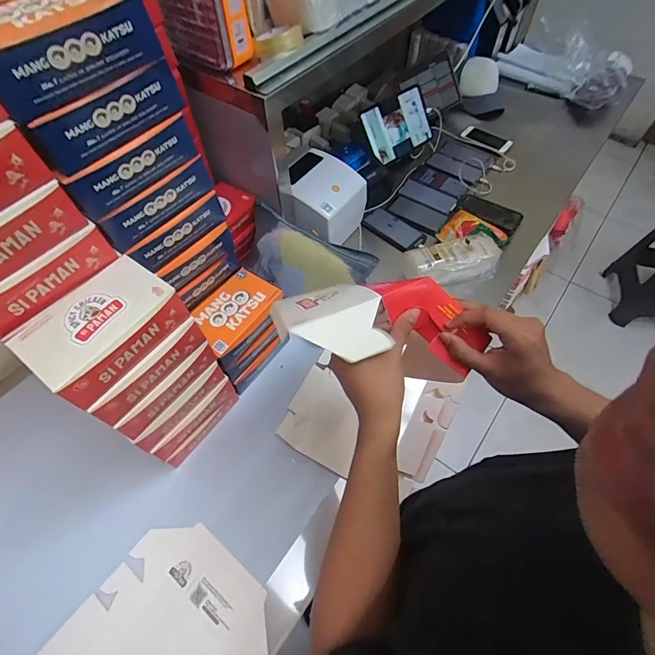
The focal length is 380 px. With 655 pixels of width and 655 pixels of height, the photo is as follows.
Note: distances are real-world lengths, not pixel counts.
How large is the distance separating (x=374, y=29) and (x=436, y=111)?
18.35 inches

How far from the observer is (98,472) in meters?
0.871

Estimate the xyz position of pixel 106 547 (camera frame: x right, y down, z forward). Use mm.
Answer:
(-486, 485, 832)

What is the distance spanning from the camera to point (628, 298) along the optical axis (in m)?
1.638

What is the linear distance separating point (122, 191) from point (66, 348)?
0.679ft

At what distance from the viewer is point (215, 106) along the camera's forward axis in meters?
0.738

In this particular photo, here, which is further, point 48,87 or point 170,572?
point 170,572

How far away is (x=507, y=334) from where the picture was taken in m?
0.387

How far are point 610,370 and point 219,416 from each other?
5.675 feet

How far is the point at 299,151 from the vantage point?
1031 millimetres

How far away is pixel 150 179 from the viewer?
502mm

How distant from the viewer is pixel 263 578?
0.641m

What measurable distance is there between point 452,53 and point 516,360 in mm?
1449

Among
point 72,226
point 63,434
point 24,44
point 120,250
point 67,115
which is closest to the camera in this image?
point 24,44

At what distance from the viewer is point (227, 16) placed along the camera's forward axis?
620 mm

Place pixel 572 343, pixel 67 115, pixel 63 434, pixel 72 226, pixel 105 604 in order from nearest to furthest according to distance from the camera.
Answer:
1. pixel 67 115
2. pixel 72 226
3. pixel 105 604
4. pixel 63 434
5. pixel 572 343

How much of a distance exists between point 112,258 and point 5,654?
2.389ft

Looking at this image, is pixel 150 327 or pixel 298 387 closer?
pixel 150 327

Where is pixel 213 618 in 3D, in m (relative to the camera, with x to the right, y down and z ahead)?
(-0.184, 0.469, 0.609)

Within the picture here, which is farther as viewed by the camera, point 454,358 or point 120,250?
point 120,250

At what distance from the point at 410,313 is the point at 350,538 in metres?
0.232

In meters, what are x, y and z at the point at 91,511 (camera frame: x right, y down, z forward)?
(-0.525, 0.410, 0.843)

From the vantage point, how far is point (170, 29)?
2.284 ft
